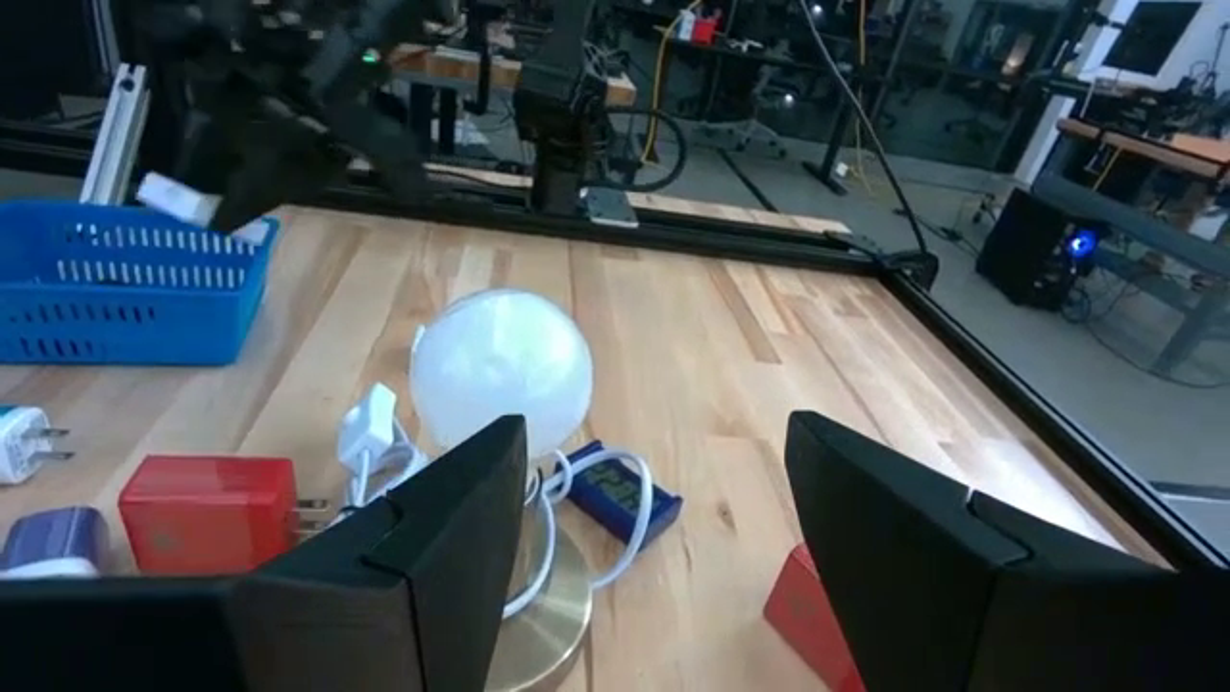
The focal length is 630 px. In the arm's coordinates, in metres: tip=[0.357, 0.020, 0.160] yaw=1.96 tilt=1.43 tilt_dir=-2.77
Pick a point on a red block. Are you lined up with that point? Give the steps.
Red block: pixel (206, 506)
Going straight down, the gripper lands: below the image
Offset right in the image: about -0.154 m
Offset up in the image: about 0.094 m
Image right, in the arm's axes = (cos(yaw), sin(yaw)) = (cos(1.96), sin(1.96)) = (-0.379, 0.925)
Image up, in the arm's axes = (-sin(yaw), cos(yaw)) = (-0.925, -0.379)
Move = offset right * image right + offset up * image up = -0.154 * (-0.379, 0.925) + 0.094 * (-0.925, -0.379) = (-0.029, -0.178) m
New position = tip + move = (0.357, 0.020) + (-0.029, -0.178) = (0.328, -0.158) m
Distance to move = sqrt((-0.029)^2 + (-0.178)^2) = 0.180 m
Lined up (within 0.02 m)? 0.180 >= 0.02, so no
